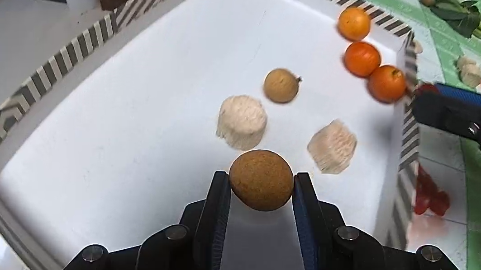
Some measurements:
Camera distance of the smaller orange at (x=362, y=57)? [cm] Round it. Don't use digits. Twenty-two centimetres.
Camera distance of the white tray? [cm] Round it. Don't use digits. Fifteen centimetres.
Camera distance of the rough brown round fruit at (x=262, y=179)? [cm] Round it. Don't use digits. Eleven centimetres.
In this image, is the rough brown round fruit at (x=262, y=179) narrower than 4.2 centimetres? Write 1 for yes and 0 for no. 1
